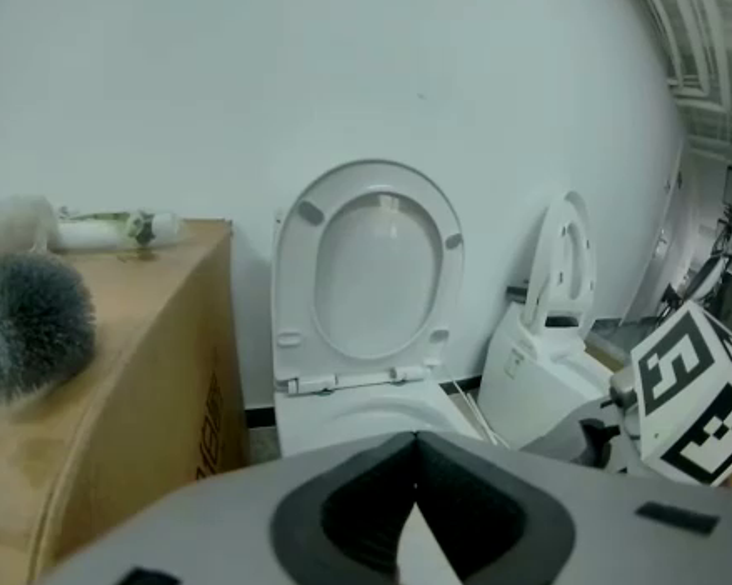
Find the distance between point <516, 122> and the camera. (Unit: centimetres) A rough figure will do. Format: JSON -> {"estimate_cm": 62}
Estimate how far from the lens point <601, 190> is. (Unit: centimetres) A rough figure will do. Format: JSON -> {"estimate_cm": 87}
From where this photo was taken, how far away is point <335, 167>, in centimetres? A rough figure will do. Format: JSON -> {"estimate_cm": 36}
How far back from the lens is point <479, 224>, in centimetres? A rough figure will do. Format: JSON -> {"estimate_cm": 73}
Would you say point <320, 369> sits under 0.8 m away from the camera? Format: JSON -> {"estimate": true}
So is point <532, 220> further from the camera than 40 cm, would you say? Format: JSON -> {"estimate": true}
